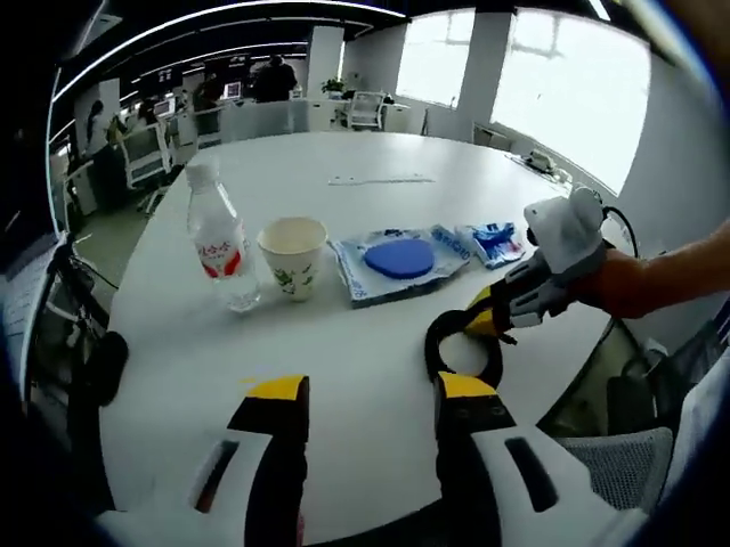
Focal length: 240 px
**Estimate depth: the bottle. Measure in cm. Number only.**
17.8

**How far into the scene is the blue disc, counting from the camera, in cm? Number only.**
34.0

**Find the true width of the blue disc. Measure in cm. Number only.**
10.4

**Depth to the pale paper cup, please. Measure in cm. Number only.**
27.0

